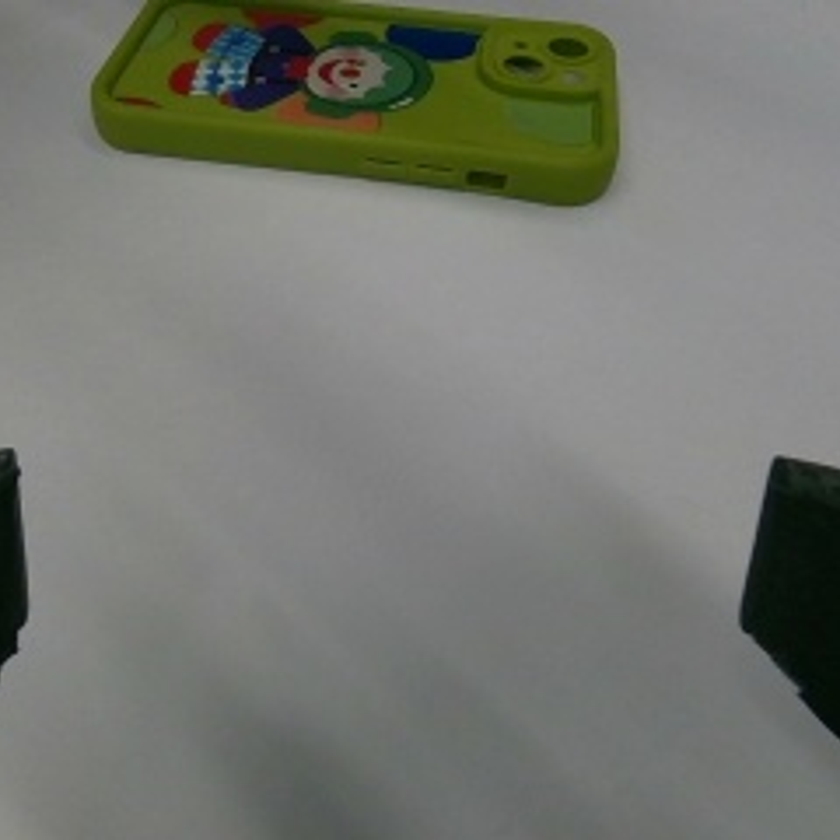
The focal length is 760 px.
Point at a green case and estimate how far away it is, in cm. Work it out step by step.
Pixel: (348, 89)
Edges: (104, 71), (617, 118)
Size in pixels = sqrt((617 - 104)**2 + (118 - 71)**2) = 515 px
Physical size ~ 14.9 cm
Depth = focal length * physical size / size in pixels = 760 * 14.9 / 515 = 22.0 cm
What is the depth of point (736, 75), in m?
0.244
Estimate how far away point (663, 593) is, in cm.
14.4
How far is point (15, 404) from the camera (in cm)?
17.3
